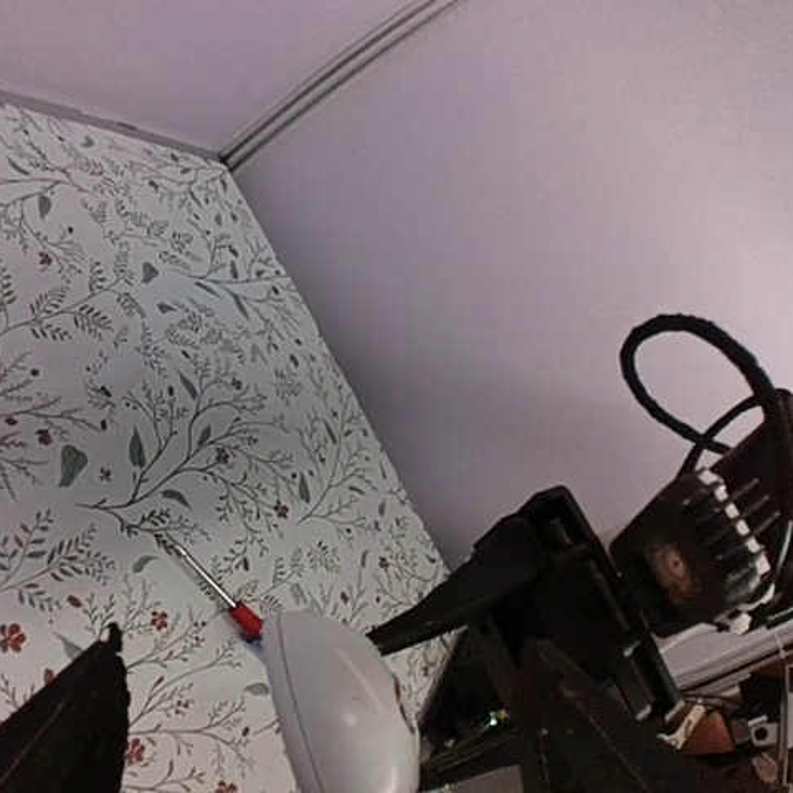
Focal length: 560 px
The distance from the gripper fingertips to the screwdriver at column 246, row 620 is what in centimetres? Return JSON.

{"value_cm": 30.4}

